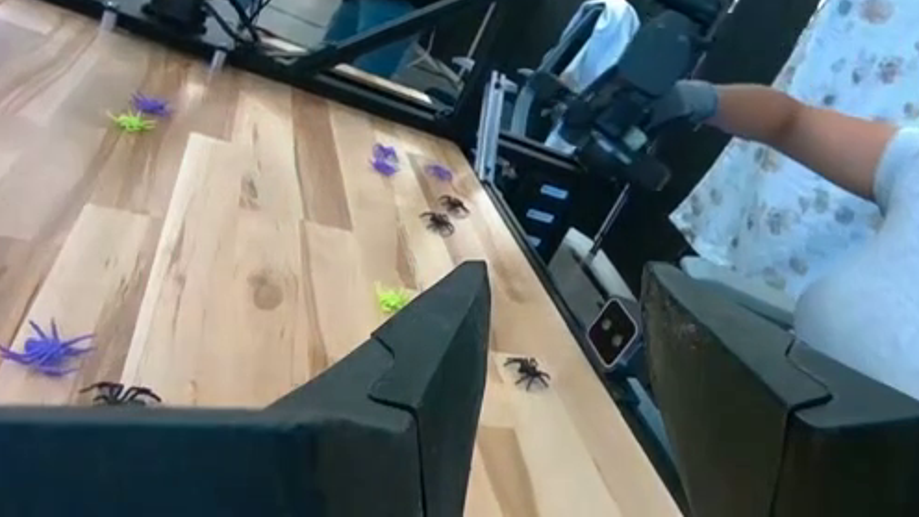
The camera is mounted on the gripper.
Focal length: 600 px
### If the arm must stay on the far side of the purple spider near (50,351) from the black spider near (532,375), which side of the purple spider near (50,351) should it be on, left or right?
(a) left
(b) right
a

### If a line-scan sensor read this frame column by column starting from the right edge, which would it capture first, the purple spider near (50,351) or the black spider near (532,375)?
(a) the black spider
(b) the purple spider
a

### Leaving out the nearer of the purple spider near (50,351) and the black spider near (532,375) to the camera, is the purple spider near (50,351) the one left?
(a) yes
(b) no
b

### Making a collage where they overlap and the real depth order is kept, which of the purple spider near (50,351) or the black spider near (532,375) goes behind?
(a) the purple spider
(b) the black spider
b

